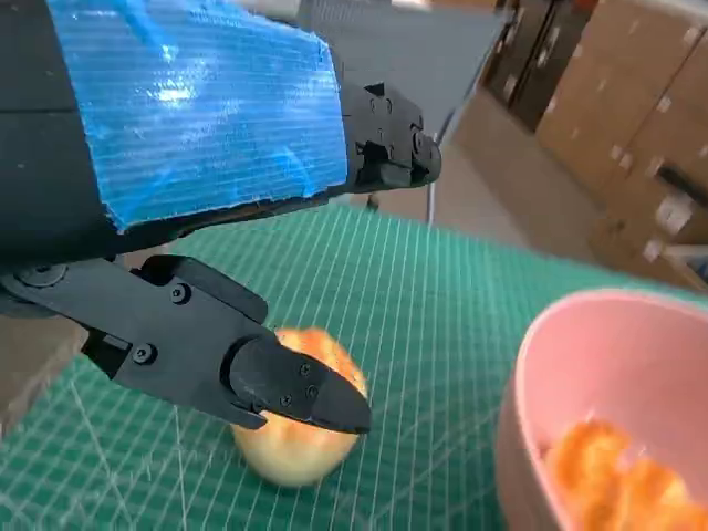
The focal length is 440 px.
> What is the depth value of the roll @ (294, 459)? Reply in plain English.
I'd estimate 204 mm.
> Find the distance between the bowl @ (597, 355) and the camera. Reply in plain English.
Close to 248 mm.
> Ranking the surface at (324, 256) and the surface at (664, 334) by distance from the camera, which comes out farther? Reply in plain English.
The surface at (324, 256) is further.
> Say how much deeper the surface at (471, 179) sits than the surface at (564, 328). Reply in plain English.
About 1854 mm further away.
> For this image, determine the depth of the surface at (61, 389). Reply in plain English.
It's 232 mm away.
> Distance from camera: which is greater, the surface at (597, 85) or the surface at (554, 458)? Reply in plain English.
The surface at (597, 85) is further.
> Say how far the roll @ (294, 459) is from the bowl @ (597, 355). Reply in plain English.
Just about 179 mm.
